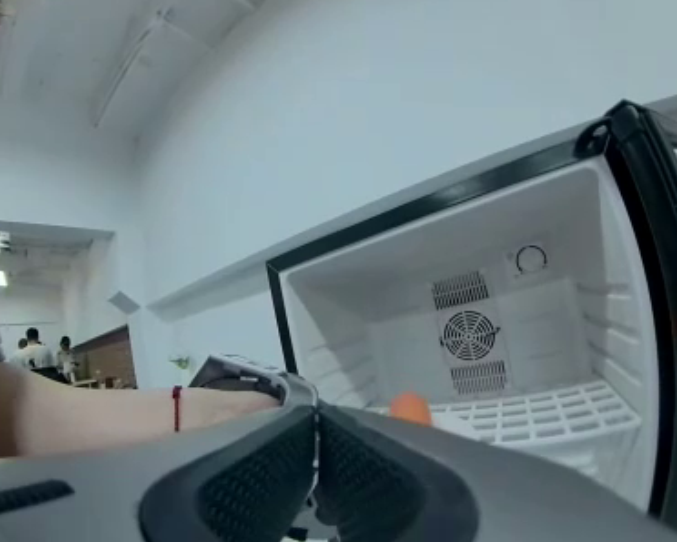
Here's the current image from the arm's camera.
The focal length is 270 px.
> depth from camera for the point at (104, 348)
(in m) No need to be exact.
2.40
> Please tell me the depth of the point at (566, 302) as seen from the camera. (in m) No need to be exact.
0.35
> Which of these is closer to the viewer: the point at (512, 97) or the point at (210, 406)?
point at (210, 406)
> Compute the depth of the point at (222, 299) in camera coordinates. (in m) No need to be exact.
1.53
